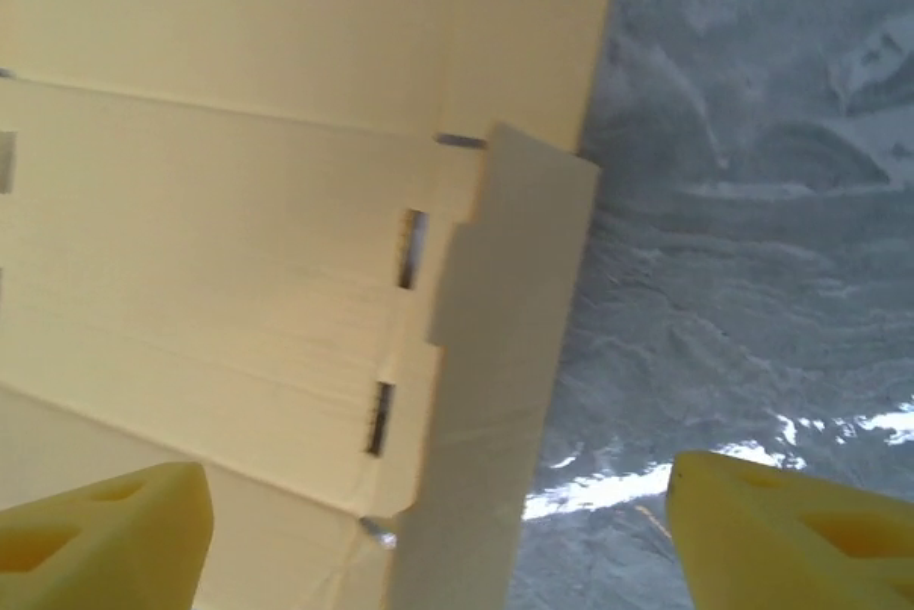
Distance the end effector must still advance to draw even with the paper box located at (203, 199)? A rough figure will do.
10 cm
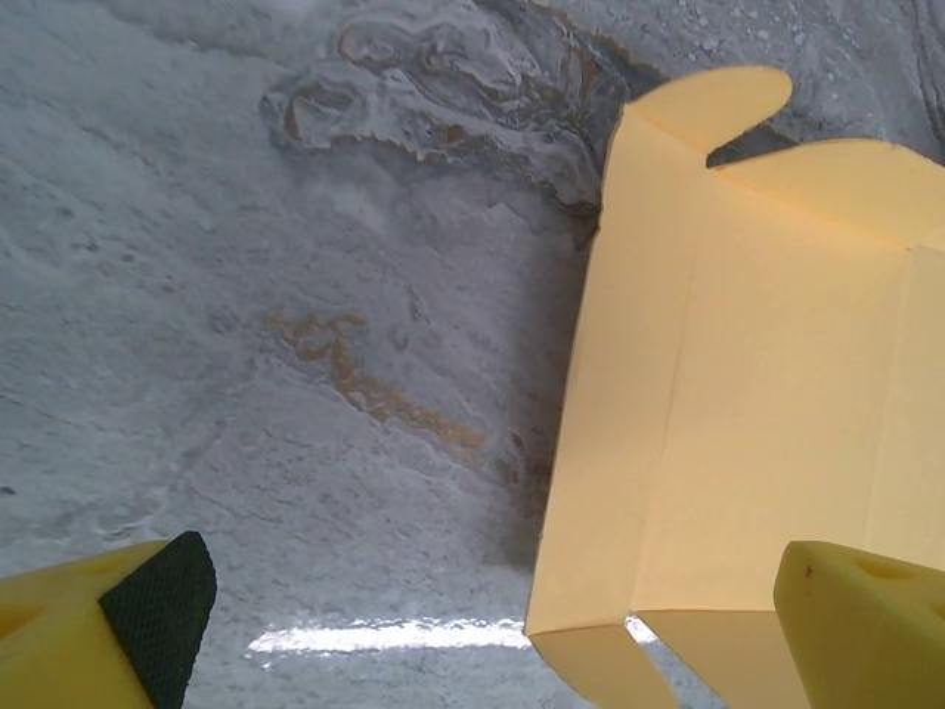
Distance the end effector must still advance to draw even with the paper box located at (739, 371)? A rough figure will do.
11 cm
